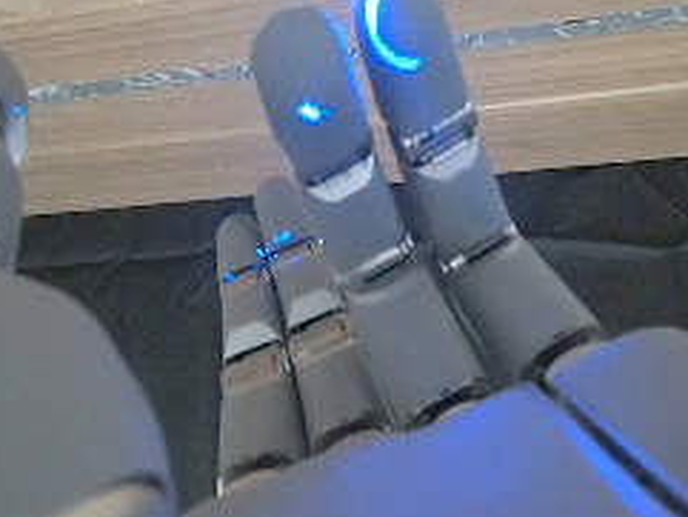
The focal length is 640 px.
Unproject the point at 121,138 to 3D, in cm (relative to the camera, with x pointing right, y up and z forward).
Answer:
(-15.6, 7.6, 44.9)

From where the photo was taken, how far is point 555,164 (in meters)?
0.554

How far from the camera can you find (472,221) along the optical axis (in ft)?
0.380

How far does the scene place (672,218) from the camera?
1.835ft

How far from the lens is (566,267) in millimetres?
567

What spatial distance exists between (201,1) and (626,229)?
0.425 metres

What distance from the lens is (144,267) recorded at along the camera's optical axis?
0.625 metres

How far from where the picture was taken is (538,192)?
1.907 ft

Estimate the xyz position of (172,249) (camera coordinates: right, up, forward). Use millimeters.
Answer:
(-168, 6, 623)

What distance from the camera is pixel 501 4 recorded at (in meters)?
0.302

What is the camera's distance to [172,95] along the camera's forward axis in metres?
0.381

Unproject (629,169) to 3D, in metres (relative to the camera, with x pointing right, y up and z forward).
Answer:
(0.251, 0.070, 0.571)

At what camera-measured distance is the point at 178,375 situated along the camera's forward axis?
604 millimetres
